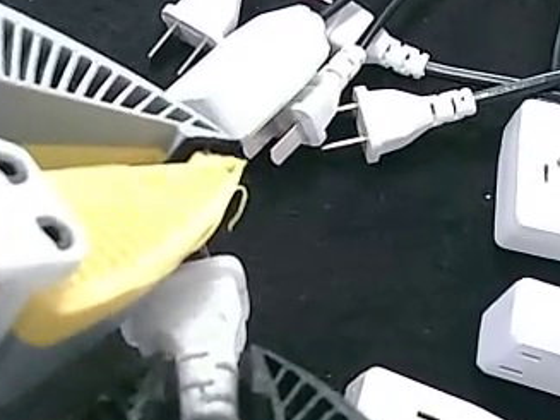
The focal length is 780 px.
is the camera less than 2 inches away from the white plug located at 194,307 No
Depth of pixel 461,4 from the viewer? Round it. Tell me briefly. The depth is 11 inches.
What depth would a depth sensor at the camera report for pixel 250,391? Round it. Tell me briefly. It's about 5 inches away.
